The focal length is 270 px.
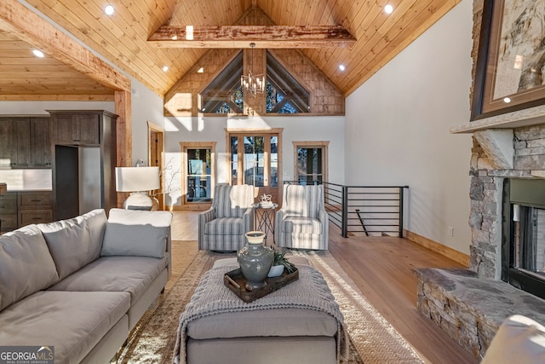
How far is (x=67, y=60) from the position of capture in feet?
12.6

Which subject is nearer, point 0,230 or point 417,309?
point 417,309

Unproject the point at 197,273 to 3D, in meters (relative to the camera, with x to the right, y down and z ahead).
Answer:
(-0.89, 1.09, 3.22)

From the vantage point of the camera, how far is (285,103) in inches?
318

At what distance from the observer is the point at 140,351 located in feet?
5.98

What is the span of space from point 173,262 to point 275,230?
4.92 ft

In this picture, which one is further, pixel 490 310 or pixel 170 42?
pixel 170 42

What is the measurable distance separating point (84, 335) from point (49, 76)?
5.54 m

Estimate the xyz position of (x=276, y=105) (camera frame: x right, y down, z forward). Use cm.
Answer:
(11, -229, 807)

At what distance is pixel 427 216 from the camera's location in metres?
4.11

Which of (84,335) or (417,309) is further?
(417,309)

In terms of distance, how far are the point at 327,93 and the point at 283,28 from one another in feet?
10.3

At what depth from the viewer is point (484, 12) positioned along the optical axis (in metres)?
2.28

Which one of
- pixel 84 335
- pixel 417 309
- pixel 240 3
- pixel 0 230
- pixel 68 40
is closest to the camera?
pixel 84 335

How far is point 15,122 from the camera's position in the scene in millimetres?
5227

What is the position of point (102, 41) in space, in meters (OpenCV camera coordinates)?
(-2.72, -2.25, 4.32)

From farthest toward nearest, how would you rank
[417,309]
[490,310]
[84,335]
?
1. [417,309]
2. [490,310]
3. [84,335]

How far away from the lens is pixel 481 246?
2.38 m

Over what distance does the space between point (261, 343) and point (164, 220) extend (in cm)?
156

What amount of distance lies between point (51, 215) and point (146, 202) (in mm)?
2861

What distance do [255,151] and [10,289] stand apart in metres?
6.80

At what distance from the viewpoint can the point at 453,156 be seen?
3.54m

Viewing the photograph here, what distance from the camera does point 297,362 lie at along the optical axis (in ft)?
4.87
